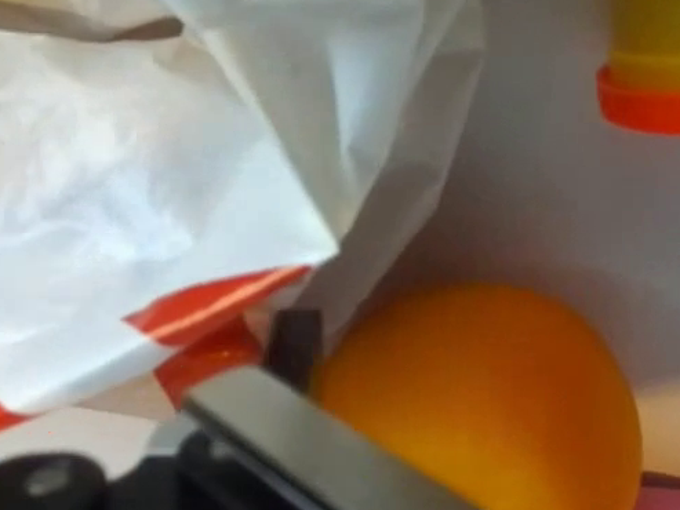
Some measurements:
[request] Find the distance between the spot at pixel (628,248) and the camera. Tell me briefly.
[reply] The depth of the spot at pixel (628,248) is 237mm.
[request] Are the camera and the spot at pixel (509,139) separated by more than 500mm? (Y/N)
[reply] N
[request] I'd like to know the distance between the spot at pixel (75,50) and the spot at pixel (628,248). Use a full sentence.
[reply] The distance separating the spot at pixel (75,50) and the spot at pixel (628,248) is roughly 133mm.
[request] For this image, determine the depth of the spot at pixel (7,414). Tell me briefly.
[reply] The depth at the spot at pixel (7,414) is 167mm.
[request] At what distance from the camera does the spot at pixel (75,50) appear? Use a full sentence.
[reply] The camera is separated from the spot at pixel (75,50) by 178mm.
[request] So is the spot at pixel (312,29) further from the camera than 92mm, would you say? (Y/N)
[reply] Y
